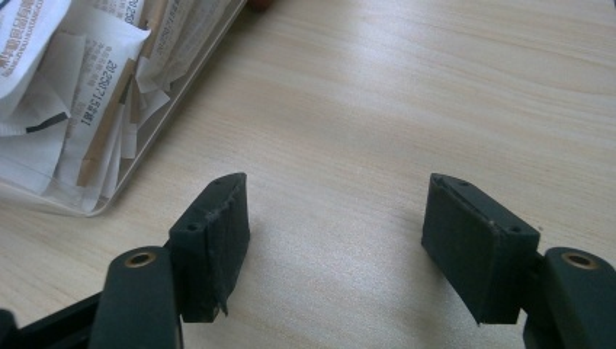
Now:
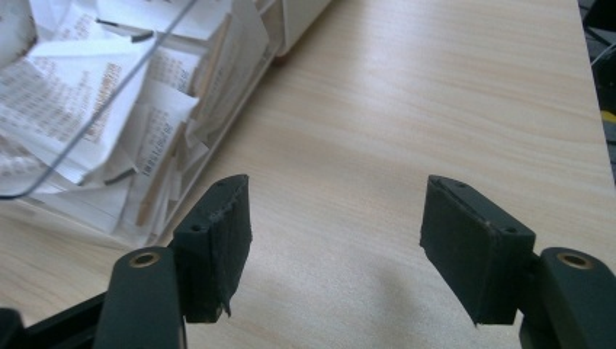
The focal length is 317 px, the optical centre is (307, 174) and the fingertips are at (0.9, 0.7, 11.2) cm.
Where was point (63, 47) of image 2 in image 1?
out of view
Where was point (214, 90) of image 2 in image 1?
[170, 23]
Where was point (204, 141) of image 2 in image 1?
[165, 90]
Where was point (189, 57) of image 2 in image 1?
out of view
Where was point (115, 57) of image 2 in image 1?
out of view
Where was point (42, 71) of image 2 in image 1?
out of view
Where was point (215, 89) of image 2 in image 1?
[172, 21]
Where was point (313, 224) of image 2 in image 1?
[293, 186]
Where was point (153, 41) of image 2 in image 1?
out of view
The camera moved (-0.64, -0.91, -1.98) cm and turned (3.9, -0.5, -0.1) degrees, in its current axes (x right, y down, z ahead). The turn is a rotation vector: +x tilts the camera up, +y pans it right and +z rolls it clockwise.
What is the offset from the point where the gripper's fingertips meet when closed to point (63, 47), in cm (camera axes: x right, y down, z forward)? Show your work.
Same point in image 1: out of view, so can't triangulate
Estimated depth ≈ 12.6 cm
Right of the camera = (x - centre x) · depth / focal length = (63 - 307) · 12.6 / 317 = -9.7 cm
Down from the camera = (y - centre y) · depth / focal length = (47 - 174) · 12.6 / 317 = -5.0 cm
From the fingertips = (right, down, depth) - fingertips = (-9.7, -5.0, 12.6) - (0.9, 0.7, 11.2) = (-10.6, -5.7, 1.4) cm
Between the fingers? no
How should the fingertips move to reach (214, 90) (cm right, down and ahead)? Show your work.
Same point in image 1: (170, 23)
Lens distortion: small
Without the rotation = (170, 23) rotated by (-3.9, 0.5, 0.1) degrees = (177, 49)
Parallax in y = 49 - 90 = -41 px
Pixels from centre = 49 - 174 = -125 px
Depth = (focal length · move down - pixels from centre · move ahead) / parallax = (317 · (-0.91) - (-125) · (-1.98)) / (-41) = (-288.47 - 247.5) / (-41) = -535.97 / (-41) = 13.1 cm
Right of the camera = (x - centre x) · depth / focal length = (214 - 307) · 13.1 / 317 = -3.8 cm
Down from the camera = (y - centre y) · depth / focal length = (90 - 174) · 13.1 / 317 = -3.5 cm
From the fingertips = (right, down, depth) - fingertips = (-3.8, -3.5, 13.1) - (0.9, 0.7, 11.2) = (-4.7, -4.2, 1.9) cm
Between the fingers? no
